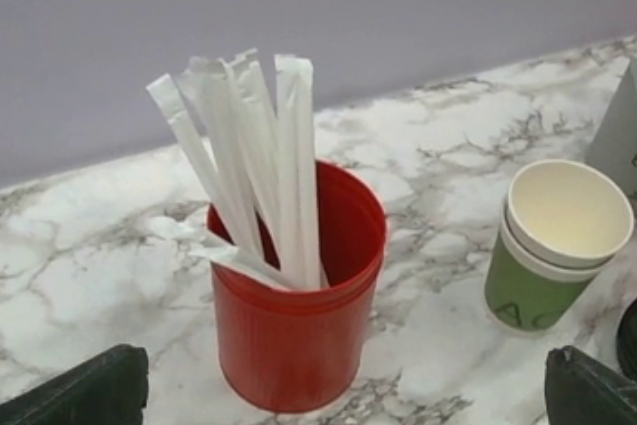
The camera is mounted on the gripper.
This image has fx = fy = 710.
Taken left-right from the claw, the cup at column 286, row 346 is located 1.8 in to the left.
